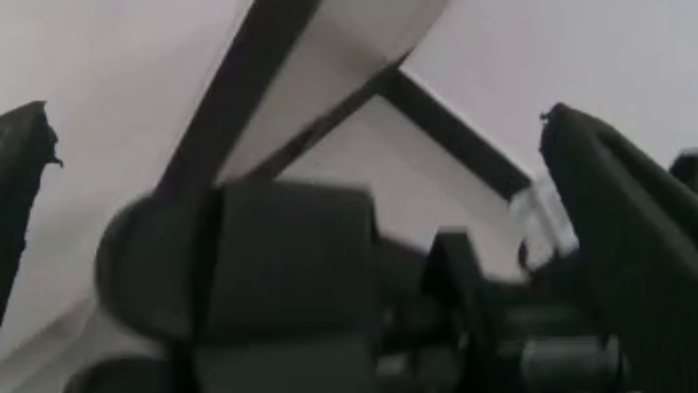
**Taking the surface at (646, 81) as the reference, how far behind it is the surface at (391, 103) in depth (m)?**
About 0.26 meters further away.

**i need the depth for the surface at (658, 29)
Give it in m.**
Looks like 1.20 meters.

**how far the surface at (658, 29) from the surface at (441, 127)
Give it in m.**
Estimated: 0.44 meters.

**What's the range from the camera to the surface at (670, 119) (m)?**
1.26 meters, roughly.

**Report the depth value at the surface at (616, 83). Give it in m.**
It's 1.27 meters away.

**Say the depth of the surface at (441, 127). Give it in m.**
Maybe 1.46 meters.

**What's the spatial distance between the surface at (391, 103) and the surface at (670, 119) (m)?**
Around 0.54 meters, point to point.

